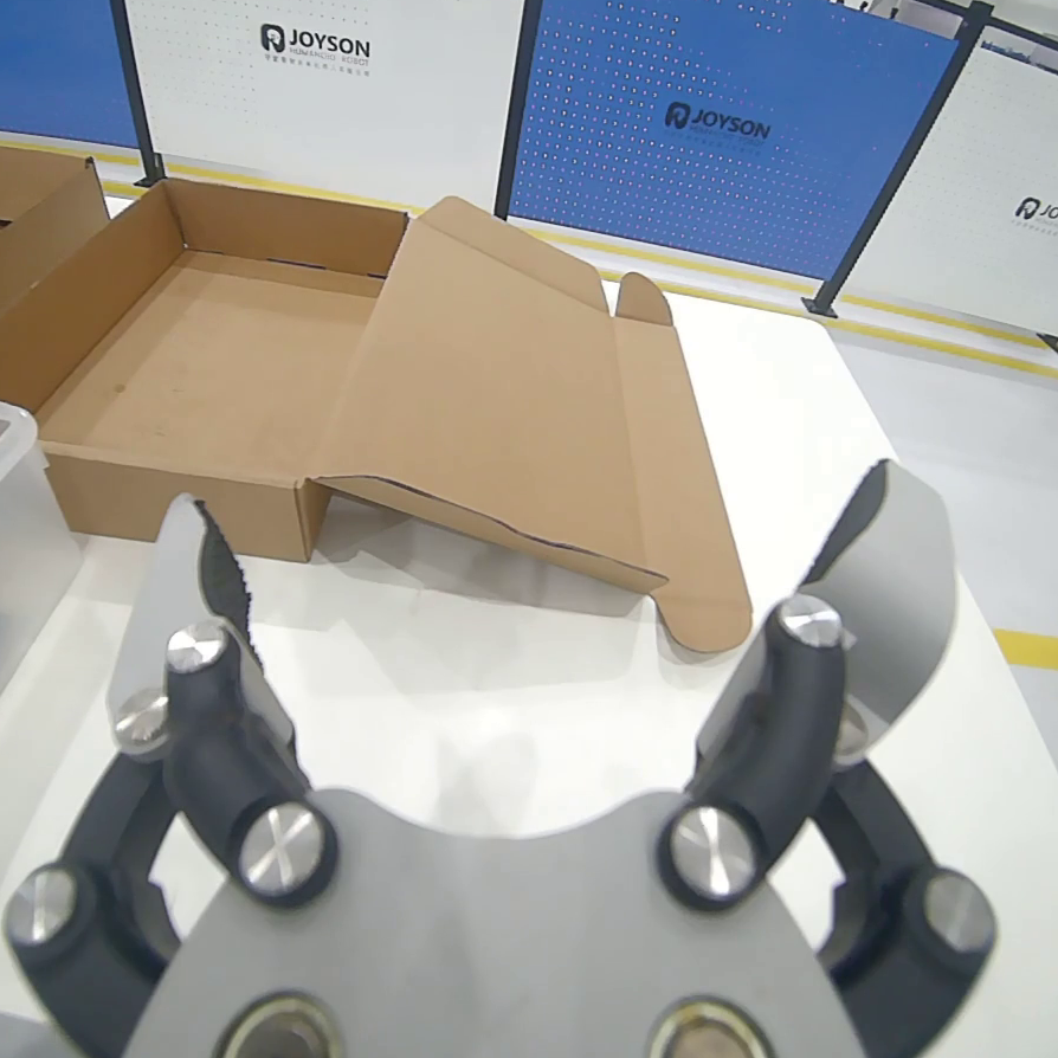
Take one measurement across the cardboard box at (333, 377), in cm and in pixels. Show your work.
Actual size ≈ 47.6 cm
Endpoints: (6, 314), (707, 449)
Size in the image = √((707 - 6)² + (449 - 314)²) = 714 px
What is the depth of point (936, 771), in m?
0.28
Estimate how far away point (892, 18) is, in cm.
178.0
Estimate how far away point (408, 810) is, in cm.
24.1
